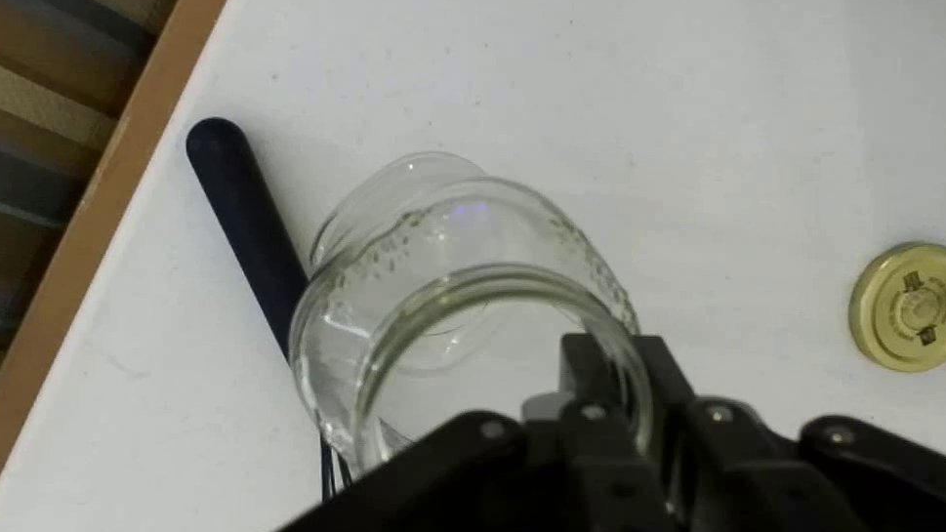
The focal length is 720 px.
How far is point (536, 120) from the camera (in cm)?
31.6
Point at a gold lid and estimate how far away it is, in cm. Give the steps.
Pixel: (913, 306)
Opposite edges: (907, 372), (919, 242)
Size in the image = sqrt((919 - 907)^2 + (372 - 242)^2) = 131 px
Real size: about 6.5 cm
Depth = focal length * real size / size in the image = 720 * 6.5 / 131 = 35.7 cm
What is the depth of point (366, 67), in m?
0.301
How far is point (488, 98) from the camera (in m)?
0.311
